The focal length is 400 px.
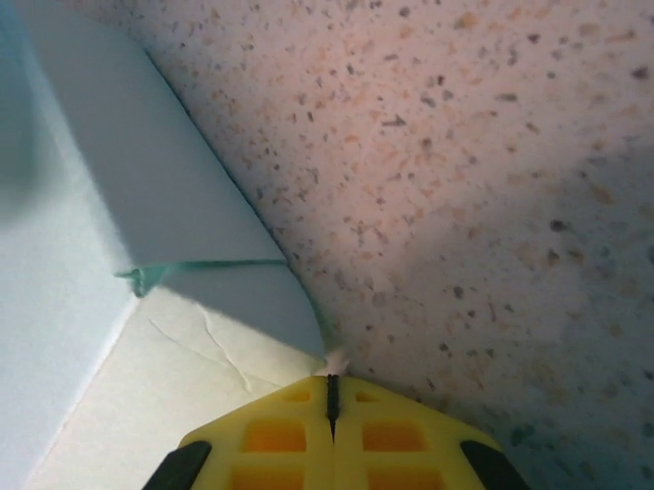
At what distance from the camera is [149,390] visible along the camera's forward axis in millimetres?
85

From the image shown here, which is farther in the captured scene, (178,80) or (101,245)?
(178,80)

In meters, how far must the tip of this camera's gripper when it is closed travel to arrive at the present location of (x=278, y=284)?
0.03

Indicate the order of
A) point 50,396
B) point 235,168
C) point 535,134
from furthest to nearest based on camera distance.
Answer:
1. point 235,168
2. point 50,396
3. point 535,134

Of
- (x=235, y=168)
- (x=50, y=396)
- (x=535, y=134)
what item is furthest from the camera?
(x=235, y=168)

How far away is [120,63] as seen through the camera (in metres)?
0.12

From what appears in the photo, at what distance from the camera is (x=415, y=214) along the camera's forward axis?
0.08 metres

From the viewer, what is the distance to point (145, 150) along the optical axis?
3.67 inches

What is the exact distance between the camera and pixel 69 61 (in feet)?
0.32

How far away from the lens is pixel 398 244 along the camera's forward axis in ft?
0.28

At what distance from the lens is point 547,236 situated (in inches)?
2.71

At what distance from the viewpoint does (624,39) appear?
0.06 metres

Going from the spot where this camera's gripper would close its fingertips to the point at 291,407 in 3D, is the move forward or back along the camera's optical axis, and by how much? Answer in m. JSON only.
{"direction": "back", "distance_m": 0.019}

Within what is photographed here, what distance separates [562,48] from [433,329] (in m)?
0.06

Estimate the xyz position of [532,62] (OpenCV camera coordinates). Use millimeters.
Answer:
(36, -33, 69)

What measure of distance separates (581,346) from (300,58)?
0.285 ft

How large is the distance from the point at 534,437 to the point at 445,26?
0.08 metres

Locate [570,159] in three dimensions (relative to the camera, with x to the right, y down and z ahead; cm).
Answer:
(4.0, -1.5, 6.6)

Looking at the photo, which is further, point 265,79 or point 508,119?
point 265,79

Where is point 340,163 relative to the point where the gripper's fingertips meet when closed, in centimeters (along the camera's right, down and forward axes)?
(0.1, -5.4, 0.0)

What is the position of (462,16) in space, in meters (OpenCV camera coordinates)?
(0.026, -0.044, 0.076)

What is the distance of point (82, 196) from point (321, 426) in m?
0.06

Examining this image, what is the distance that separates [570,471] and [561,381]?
0.01m

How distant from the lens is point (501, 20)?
0.236ft

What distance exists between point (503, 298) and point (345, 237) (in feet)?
0.12

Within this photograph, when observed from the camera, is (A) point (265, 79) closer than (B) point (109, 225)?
No

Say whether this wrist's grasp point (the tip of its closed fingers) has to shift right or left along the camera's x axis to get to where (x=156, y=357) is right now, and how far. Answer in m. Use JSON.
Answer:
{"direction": "left", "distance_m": 0.035}
